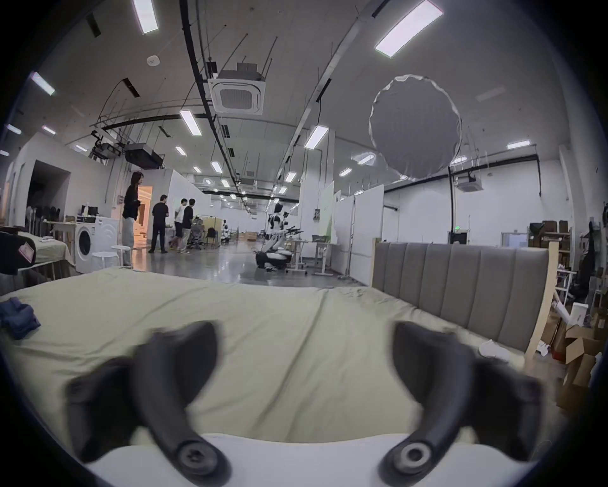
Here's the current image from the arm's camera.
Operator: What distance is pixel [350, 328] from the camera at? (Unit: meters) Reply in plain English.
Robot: 0.61 metres from the camera.
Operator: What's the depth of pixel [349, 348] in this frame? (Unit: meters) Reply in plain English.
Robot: Its depth is about 0.47 metres.
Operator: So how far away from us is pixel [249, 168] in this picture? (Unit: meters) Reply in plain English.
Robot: Looks like 8.49 metres.
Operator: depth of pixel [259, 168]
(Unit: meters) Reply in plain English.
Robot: 8.55 metres from the camera.
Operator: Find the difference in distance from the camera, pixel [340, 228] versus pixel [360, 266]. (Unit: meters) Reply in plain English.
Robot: About 0.95 metres.
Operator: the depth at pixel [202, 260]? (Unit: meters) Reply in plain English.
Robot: It's 4.30 metres away.
